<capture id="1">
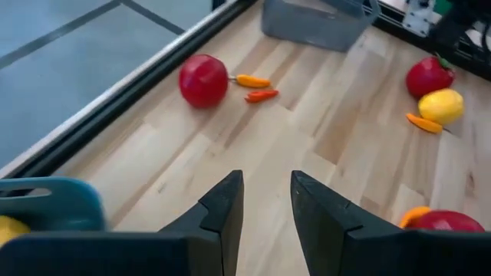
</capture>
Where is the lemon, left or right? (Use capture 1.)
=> right
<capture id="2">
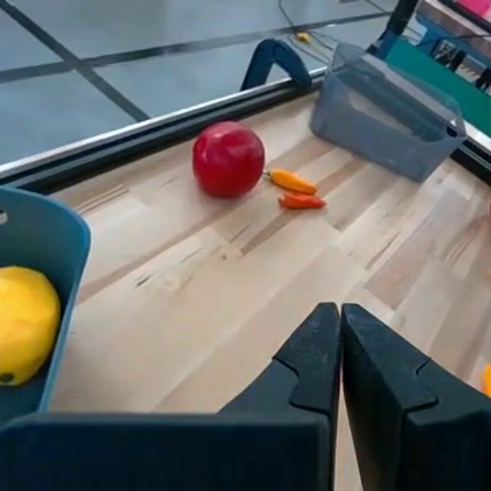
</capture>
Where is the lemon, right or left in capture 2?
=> left
